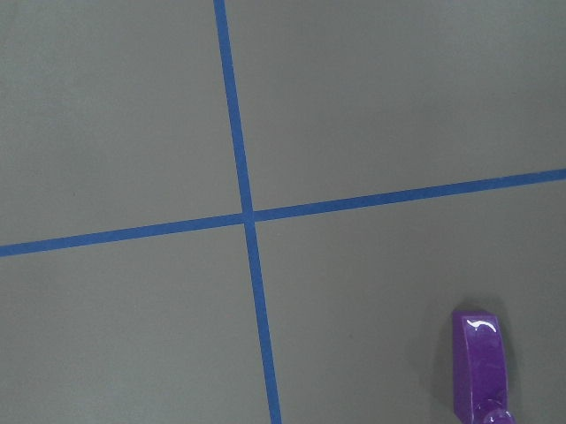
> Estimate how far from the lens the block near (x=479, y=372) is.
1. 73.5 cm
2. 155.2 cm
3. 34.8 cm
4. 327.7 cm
3.
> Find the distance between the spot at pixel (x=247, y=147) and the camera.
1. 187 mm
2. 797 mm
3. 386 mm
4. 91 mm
3.
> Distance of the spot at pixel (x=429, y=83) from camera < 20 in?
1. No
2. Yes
2.
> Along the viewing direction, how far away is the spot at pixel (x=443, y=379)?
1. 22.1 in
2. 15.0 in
2.
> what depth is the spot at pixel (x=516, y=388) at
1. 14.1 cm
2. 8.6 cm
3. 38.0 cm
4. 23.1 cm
3.
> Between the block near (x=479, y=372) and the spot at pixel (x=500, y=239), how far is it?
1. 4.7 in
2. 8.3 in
1.
